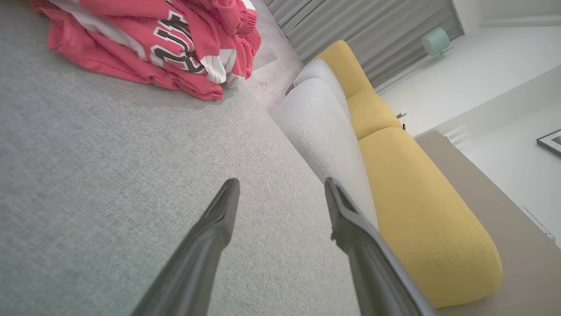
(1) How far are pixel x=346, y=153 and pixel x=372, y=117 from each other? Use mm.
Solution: approximately 1183 millimeters
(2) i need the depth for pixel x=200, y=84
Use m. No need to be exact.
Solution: approximately 0.21 meters
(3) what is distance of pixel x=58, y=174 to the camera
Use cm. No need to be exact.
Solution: approximately 11 centimeters
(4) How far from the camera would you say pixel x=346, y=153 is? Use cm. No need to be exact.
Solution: approximately 84 centimeters
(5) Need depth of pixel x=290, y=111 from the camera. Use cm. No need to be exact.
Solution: approximately 88 centimeters
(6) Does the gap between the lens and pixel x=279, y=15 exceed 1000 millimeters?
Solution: yep
